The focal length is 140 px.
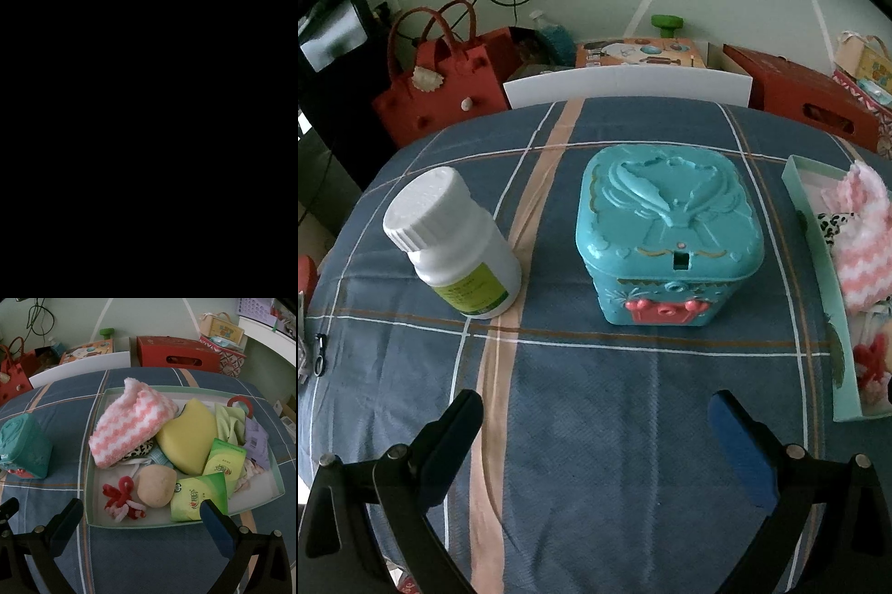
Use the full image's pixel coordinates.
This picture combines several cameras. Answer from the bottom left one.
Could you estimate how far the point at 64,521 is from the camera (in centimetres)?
6.5

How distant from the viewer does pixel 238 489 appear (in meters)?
0.161

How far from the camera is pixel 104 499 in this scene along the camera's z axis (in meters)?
0.158

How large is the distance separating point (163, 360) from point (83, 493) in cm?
49.9

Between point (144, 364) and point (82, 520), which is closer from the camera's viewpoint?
point (82, 520)

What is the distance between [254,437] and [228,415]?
0.053 m

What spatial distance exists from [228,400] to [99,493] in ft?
0.953

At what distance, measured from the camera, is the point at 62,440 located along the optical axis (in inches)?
8.46

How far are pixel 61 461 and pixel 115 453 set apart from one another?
10.8 centimetres

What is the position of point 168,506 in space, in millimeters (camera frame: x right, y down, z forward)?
(25, 71, 155)

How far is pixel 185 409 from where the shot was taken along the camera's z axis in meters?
0.188

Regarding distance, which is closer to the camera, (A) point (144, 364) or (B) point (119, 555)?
(B) point (119, 555)

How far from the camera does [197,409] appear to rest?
187mm

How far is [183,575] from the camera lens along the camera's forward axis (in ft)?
0.351

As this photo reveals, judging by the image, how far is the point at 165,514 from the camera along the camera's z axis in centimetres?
15.1

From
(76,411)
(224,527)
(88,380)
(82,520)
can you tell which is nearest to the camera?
(224,527)

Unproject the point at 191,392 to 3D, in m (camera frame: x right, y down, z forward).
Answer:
(0.090, -0.110, 0.264)
